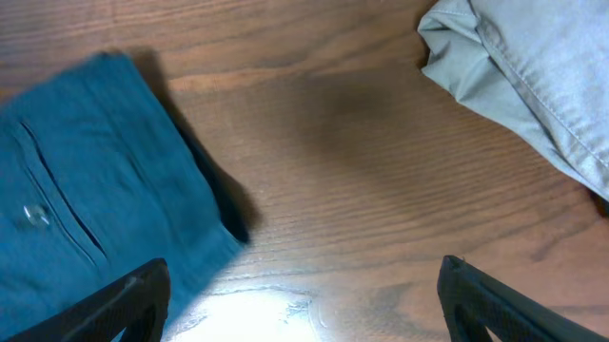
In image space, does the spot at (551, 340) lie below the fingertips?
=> Yes.
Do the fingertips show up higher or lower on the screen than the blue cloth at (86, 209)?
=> The fingertips are lower in the picture.
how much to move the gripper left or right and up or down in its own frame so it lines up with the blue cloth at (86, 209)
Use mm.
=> You'd move 171 millimeters left and 58 millimeters down.
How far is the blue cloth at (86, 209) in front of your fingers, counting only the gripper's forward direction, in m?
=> The blue cloth at (86, 209): 0.134 meters.
